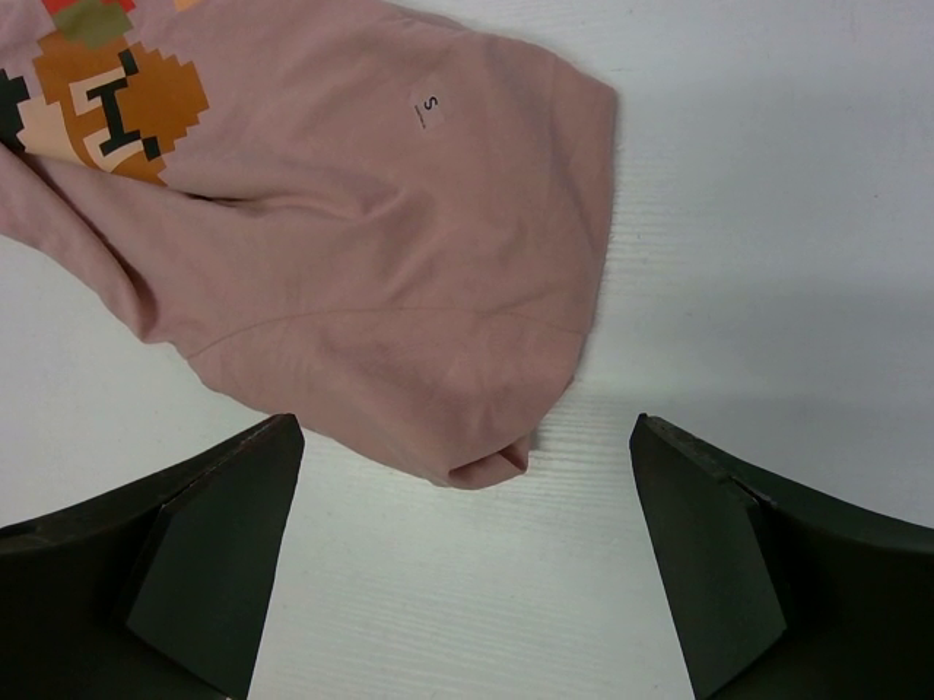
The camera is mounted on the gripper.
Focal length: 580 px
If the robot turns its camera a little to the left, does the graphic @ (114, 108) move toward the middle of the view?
yes
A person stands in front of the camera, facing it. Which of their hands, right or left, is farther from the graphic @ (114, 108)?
left
